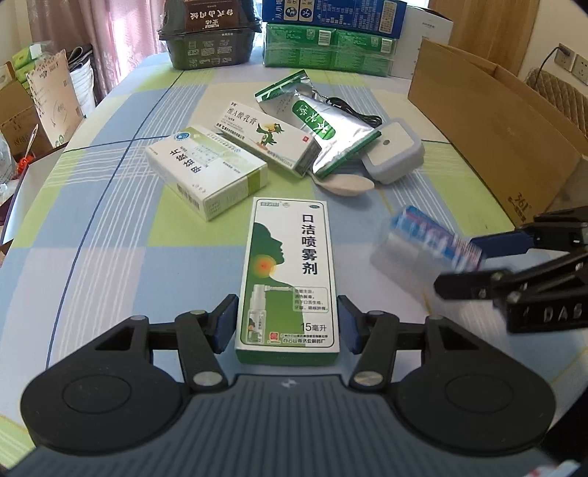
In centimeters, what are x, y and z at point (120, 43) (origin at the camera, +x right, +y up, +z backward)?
(-91.3, 103.6, -99.9)

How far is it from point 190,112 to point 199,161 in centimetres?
16.0

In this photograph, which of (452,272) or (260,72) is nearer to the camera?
(452,272)

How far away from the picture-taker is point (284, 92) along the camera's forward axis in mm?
321

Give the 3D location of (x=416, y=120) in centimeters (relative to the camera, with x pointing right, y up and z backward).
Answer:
(20.7, 18.4, -38.1)

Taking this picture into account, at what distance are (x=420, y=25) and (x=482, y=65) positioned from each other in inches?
6.10

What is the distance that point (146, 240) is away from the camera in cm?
20.7

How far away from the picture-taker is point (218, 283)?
18.8 centimetres

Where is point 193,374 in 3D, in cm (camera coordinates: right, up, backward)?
(-2.5, -3.7, -6.1)

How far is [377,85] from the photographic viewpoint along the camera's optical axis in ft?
1.501

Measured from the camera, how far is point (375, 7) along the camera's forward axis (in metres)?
0.370

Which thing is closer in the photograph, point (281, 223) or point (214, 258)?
point (281, 223)

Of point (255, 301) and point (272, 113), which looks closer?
point (255, 301)

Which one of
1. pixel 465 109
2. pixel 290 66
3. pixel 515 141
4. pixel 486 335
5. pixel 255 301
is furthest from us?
pixel 290 66

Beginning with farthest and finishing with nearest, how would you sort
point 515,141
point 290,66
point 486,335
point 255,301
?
1. point 290,66
2. point 515,141
3. point 486,335
4. point 255,301

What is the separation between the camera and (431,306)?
183mm

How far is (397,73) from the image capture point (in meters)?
0.503

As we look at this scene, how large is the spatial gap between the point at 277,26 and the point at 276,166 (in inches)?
13.38

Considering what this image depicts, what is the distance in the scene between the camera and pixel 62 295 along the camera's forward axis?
0.536 ft

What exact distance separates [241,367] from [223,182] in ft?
0.473

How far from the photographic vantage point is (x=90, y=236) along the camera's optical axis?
204mm

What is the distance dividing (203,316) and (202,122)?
29.9cm

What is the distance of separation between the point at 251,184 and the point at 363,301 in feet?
0.446
